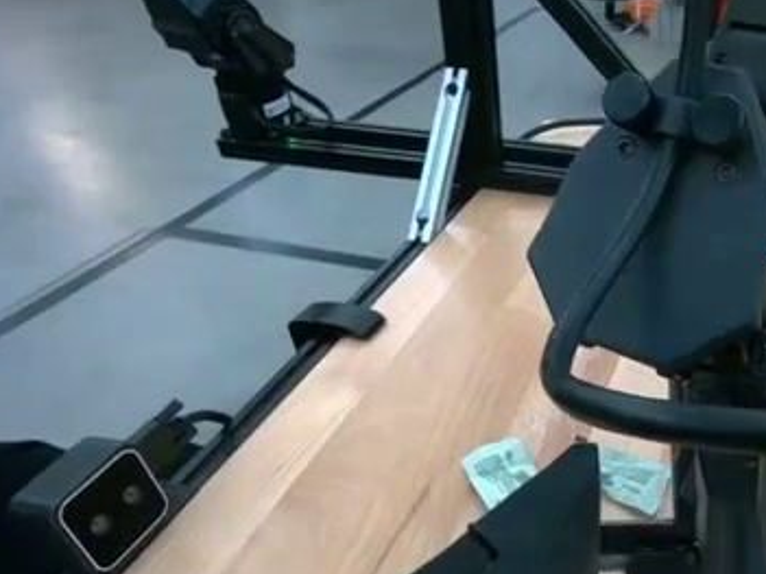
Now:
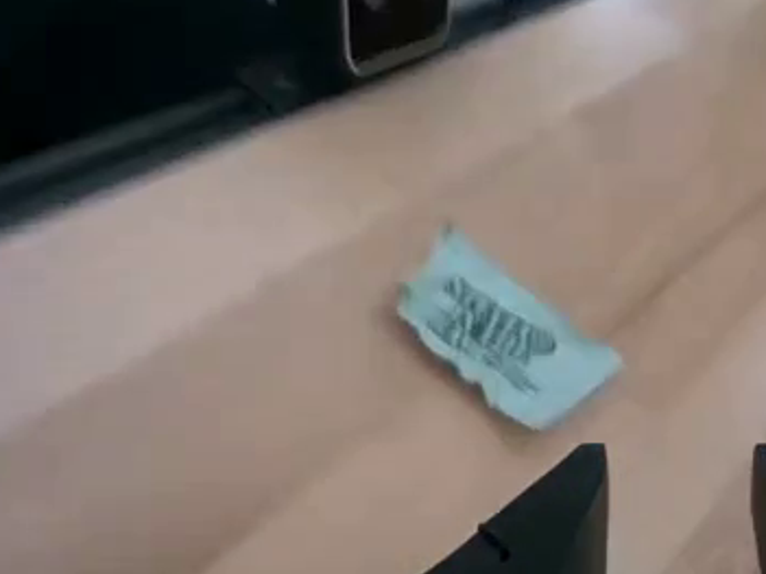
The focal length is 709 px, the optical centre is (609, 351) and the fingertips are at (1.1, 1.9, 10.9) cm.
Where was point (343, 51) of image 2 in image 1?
[88, 562]
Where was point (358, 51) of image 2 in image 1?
[100, 561]
